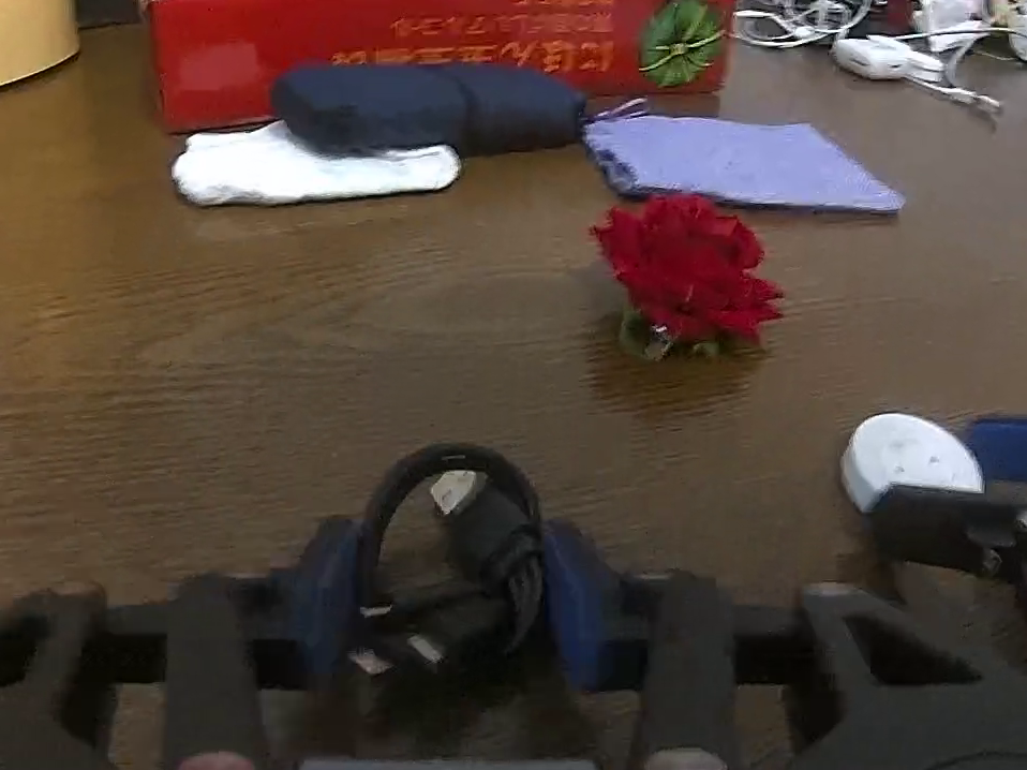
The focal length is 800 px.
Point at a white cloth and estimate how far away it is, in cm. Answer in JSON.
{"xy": [296, 173], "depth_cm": 30.3}
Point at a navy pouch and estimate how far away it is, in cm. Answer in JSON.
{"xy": [425, 108], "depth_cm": 31.3}
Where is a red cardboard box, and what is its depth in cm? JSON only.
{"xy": [438, 44], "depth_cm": 37.5}
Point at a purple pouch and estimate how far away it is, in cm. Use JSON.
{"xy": [750, 163], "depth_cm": 34.5}
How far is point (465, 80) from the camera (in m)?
0.33
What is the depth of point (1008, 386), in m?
0.22
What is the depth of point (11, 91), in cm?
43.2
